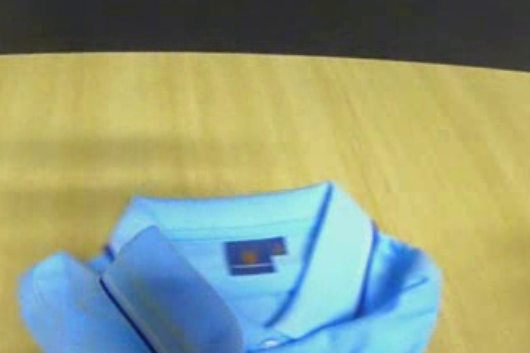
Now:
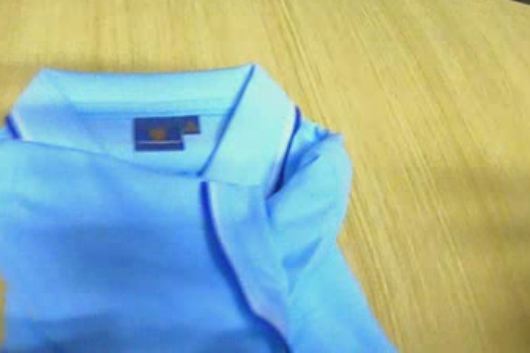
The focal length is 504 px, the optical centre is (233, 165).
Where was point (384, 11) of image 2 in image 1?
[438, 105]
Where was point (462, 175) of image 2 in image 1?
[521, 264]
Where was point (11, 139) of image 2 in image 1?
[111, 263]
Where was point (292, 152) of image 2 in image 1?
[375, 269]
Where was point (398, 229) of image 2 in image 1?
[466, 322]
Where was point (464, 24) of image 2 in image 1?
[512, 109]
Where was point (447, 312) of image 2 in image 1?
out of view
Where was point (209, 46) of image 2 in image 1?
[282, 157]
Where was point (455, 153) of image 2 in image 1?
[513, 244]
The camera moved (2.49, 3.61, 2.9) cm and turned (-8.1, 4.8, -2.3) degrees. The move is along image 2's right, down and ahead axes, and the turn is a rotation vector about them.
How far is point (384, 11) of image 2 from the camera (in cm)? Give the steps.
Same point in image 1: (438, 105)
Lens distortion: too large to triangulate
Depth ≈ 42.4 cm
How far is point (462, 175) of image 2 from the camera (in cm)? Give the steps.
Same point in image 1: (521, 264)
Lens distortion: too large to triangulate
Depth ≈ 32.9 cm
